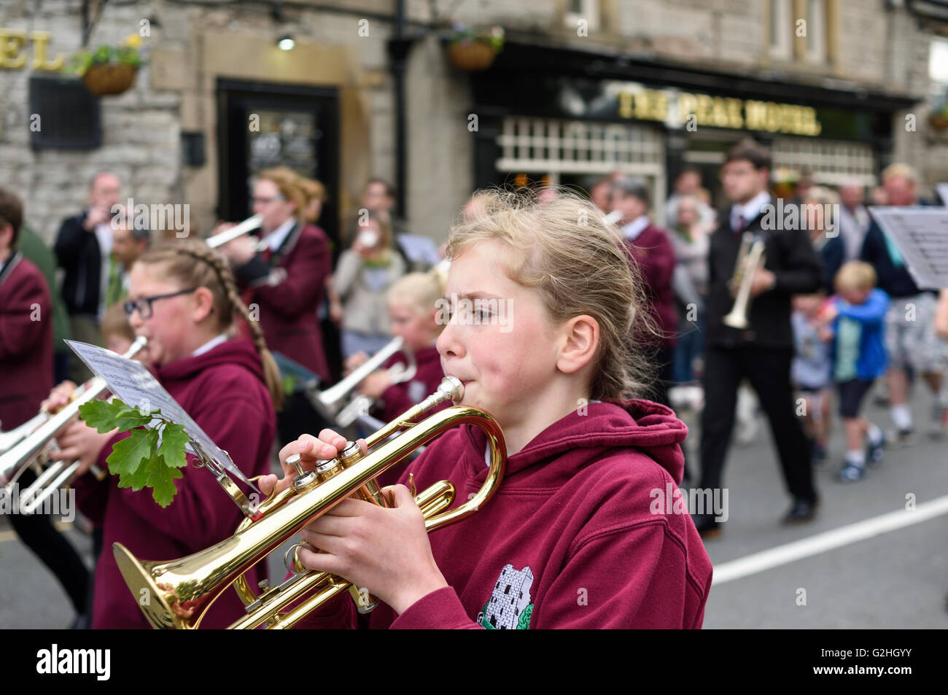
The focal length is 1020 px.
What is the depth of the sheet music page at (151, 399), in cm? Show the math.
Opposite edges: (67, 342), (257, 491)
Physical span: about 39.4 cm
Apparent span = sqrt((257 - 67)^2 + (491 - 342)^2) = 241 px
Distance = focal length * physical span / apparent span = 1020 * 39.4 / 241 = 166.8 cm
